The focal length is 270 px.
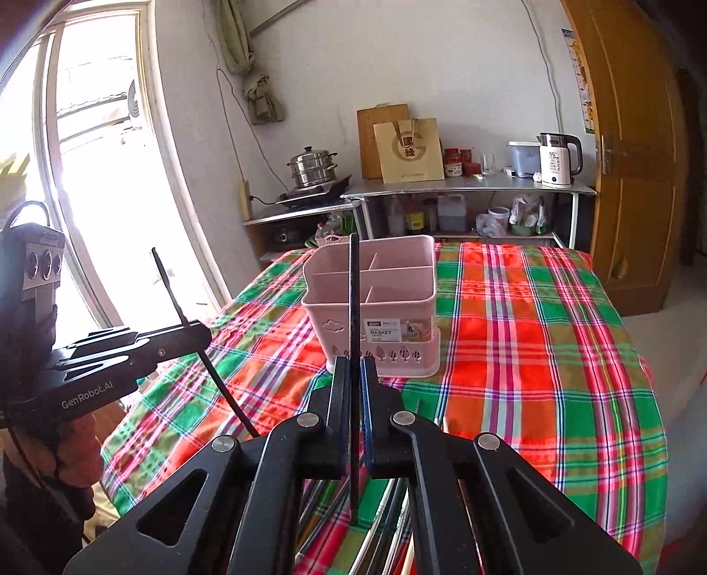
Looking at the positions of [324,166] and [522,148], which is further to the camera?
[324,166]

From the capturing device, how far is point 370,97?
1.282 meters

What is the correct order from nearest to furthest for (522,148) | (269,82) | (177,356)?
(177,356), (522,148), (269,82)

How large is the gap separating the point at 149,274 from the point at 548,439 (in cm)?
416.7

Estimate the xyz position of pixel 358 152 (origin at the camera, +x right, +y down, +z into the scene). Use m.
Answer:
(0.043, -0.882, 1.503)

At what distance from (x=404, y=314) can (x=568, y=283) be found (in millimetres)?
354

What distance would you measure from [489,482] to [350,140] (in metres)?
1.740

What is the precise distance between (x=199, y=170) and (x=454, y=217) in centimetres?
141.0

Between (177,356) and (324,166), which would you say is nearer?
(177,356)

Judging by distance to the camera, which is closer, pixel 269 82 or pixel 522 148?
pixel 522 148

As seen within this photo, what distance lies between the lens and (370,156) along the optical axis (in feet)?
4.752

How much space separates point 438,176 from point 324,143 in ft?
2.559

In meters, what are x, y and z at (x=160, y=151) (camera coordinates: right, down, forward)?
(-0.976, -0.745, 0.983)

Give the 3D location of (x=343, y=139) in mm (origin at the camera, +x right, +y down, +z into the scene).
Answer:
(-47, -968, 1483)

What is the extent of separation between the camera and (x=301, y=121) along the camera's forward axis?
4.858 ft

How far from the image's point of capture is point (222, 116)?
118.1cm

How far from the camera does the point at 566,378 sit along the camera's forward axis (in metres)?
0.235

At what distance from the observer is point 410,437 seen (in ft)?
0.226

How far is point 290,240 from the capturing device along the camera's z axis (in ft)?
5.184

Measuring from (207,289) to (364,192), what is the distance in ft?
3.398

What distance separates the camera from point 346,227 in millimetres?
1353

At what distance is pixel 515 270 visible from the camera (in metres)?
0.450

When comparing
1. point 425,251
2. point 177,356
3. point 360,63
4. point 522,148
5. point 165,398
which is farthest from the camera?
point 360,63
